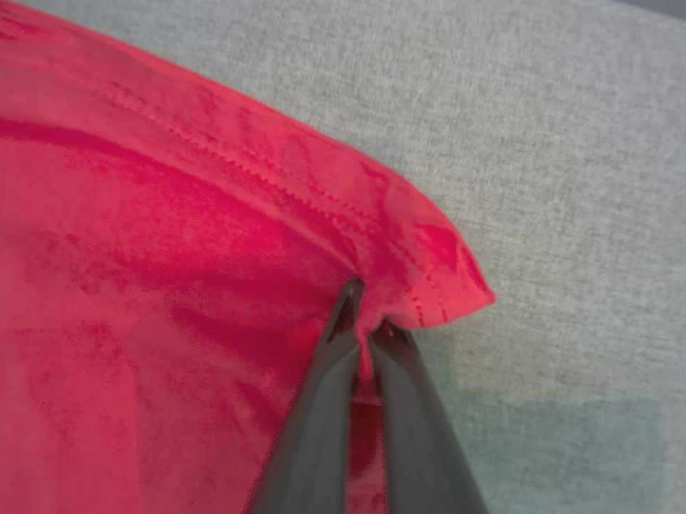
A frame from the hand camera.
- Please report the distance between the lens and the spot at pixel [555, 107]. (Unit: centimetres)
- around 8.4 cm
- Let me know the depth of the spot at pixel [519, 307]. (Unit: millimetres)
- around 84 mm
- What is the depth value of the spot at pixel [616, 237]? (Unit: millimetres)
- around 84 mm
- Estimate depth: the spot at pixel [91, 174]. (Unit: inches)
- around 3.7 in
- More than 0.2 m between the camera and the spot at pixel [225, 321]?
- no
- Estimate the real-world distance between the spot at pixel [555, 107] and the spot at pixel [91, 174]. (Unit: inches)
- around 4.8 in
